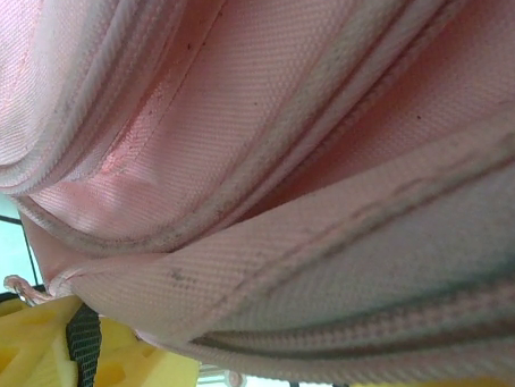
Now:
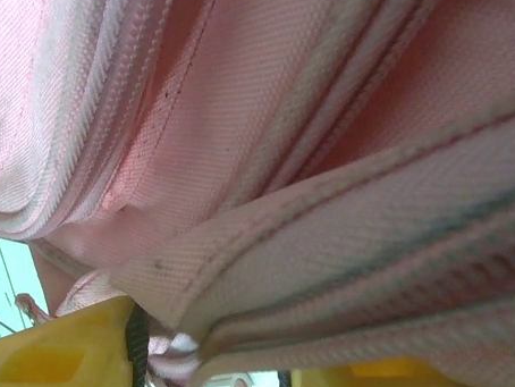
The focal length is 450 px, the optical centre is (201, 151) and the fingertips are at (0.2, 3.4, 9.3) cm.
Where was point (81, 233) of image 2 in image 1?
[76, 194]
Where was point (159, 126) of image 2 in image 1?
[177, 81]
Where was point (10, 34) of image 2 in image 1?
out of view
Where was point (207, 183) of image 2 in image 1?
[226, 141]
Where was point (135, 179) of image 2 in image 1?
[143, 139]
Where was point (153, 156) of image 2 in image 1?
[167, 113]
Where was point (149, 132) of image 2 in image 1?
[165, 87]
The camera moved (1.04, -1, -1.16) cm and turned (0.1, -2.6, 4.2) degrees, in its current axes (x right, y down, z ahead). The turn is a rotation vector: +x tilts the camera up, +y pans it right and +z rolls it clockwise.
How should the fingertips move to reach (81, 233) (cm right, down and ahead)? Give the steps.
Match in image 1: (76, 194)
Lens distortion: small
With the camera's turn undone = (76, 194) rotated by (-0.1, 2.6, -4.2) degrees = (101, 202)
Disparity in y = 202 - 233 = -31 px
Pixels from centre = 202 - 151 = 51 px
Depth = (focal length * move down - pixels from centre * move ahead) / disparity = (450 * (-1) - 51 * (-1.16)) / (-31) = (-450 - (-59.16)) / (-31) = -390.84 / (-31) = 12.6 cm
Right of the camera = (x - centre x) * depth / focal length = (81 - 201) * 12.6 / 450 = -3.4 cm
Down from the camera = (y - centre y) * depth / focal length = (233 - 151) * 12.6 / 450 = 2.3 cm
From the fingertips = (right, down, depth) - fingertips = (-3.4, 2.3, 12.6) - (0.2, 3.4, 9.3) = (-3.6, -1.1, 3.3) cm
If I closed now, would that point be between the fingertips? no
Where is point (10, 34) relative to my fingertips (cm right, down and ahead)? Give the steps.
Match in image 1: out of view, so can't triangulate
Depth by eye: about 12.5 cm
Right of the camera = (x - centre x) * depth / focal length = (10 - 201) * 12.5 / 450 = -5.3 cm
Down from the camera = (y - centre y) * depth / focal length = (34 - 151) * 12.5 / 450 = -3.2 cm
From the fingertips = (right, down, depth) - fingertips = (-5.3, -3.2, 12.5) - (0.2, 3.4, 9.3) = (-5.5, -6.6, 3.2) cm
If I closed now, would that point be between the fingertips? no
